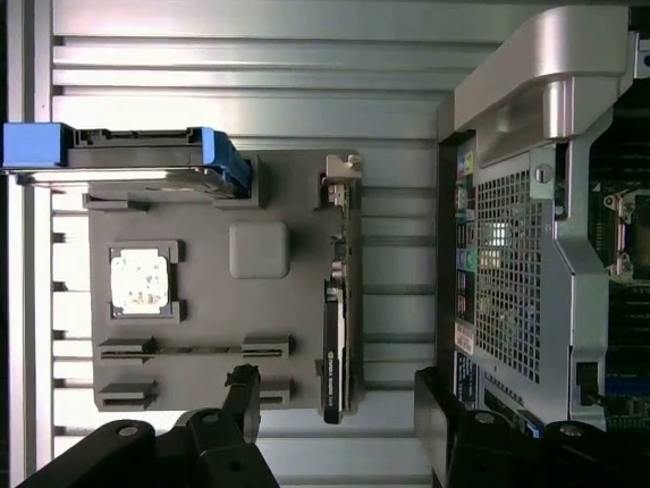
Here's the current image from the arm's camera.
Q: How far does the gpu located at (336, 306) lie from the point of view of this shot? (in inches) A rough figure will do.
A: 11 inches
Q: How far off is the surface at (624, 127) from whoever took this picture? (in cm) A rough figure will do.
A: 35 centimetres
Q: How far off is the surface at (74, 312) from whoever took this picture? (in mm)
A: 360 millimetres
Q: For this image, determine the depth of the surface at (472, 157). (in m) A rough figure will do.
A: 0.32 metres
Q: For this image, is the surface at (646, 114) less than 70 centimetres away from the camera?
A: yes
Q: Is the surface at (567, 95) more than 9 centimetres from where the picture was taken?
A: yes
